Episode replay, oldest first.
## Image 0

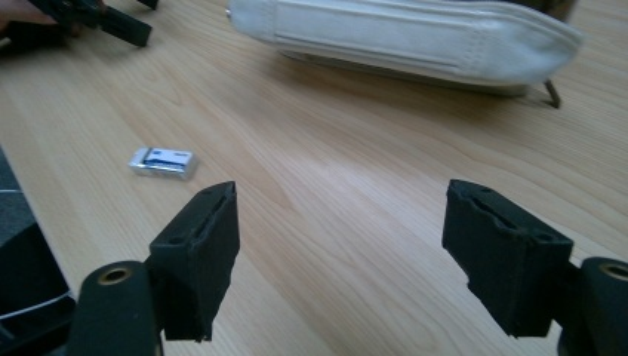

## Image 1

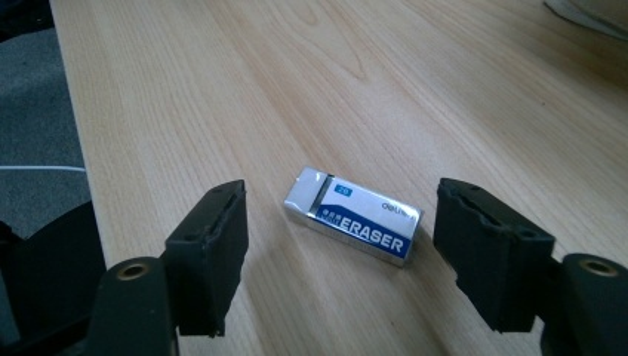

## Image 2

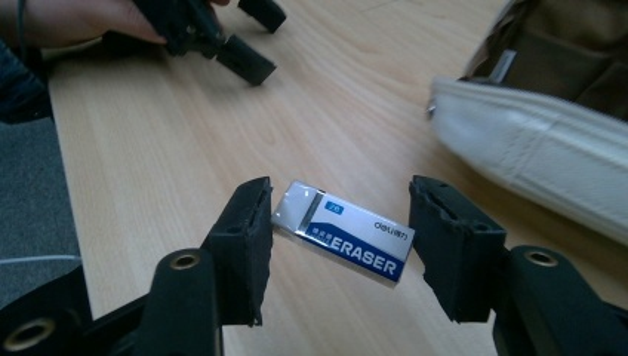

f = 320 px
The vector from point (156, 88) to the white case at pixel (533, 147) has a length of 25.6 cm.
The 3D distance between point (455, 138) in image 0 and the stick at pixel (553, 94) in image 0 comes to 8.2 cm.
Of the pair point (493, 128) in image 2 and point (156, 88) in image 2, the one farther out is point (156, 88) in image 2.
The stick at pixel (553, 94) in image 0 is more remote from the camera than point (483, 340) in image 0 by 8.0 cm.
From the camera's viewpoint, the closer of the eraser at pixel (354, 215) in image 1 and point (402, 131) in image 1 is the eraser at pixel (354, 215) in image 1.
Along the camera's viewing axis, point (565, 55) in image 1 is 14.3 cm out.
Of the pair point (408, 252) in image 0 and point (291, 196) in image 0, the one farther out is point (291, 196) in image 0.
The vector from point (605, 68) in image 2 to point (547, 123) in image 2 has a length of 9.4 cm.
